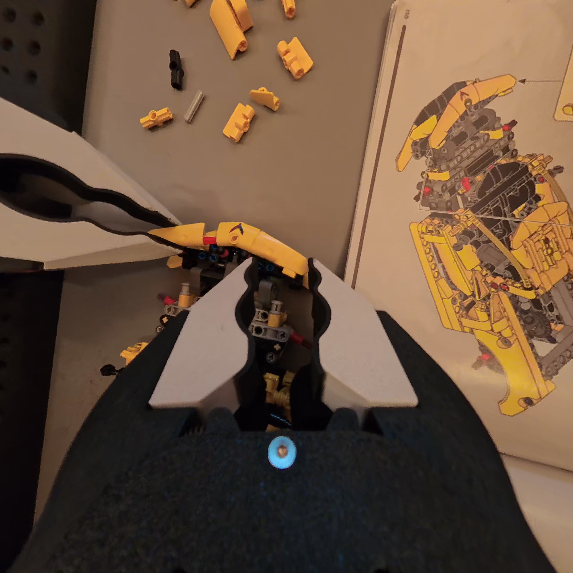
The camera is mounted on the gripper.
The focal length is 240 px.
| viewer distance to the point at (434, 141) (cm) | 15 |
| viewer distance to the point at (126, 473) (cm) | 5 |
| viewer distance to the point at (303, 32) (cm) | 17 |
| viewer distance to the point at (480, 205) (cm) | 14 |
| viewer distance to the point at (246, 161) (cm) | 18 |
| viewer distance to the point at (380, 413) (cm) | 6 |
